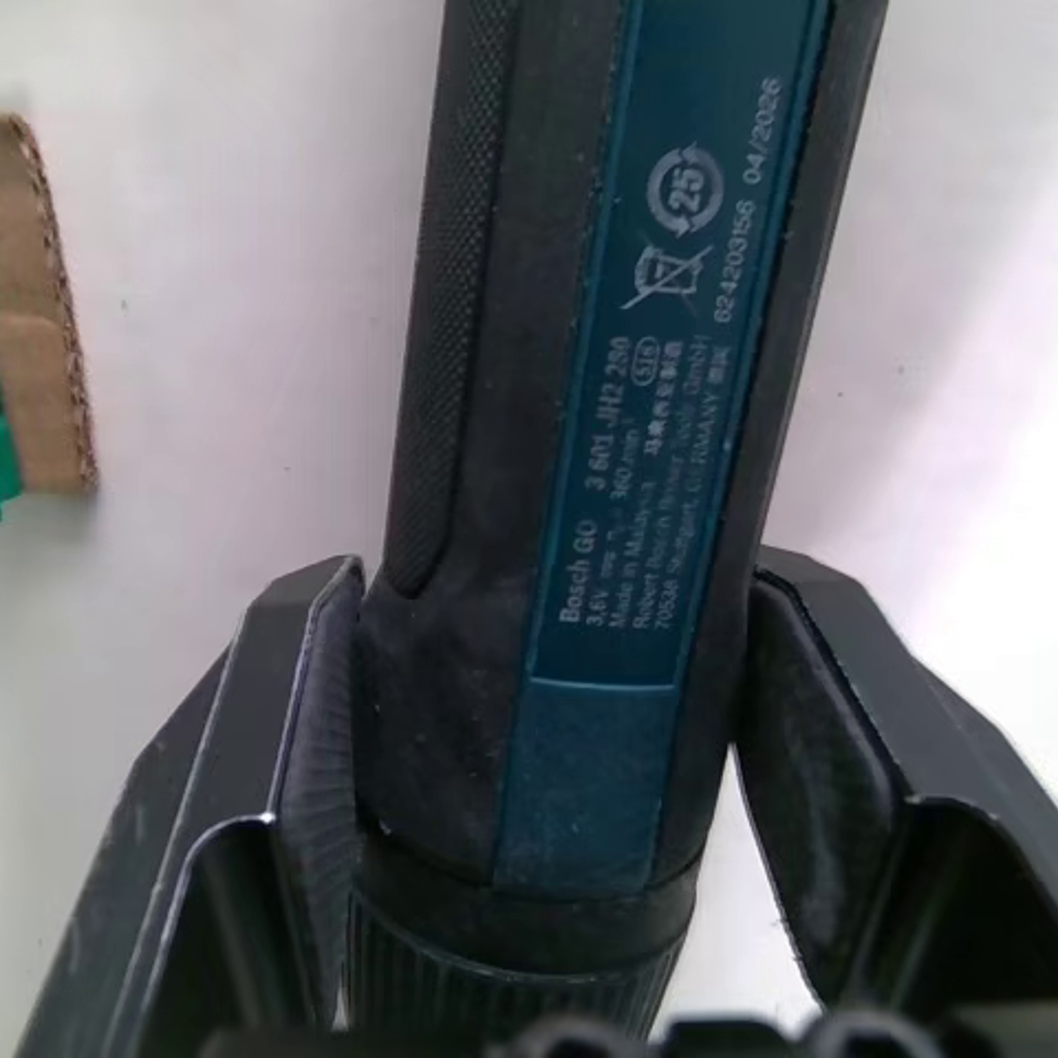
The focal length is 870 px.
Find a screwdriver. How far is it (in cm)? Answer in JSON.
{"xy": [640, 155], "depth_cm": 6.4}
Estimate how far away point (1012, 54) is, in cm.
8.7
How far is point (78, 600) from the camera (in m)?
0.128
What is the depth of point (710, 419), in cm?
7.0
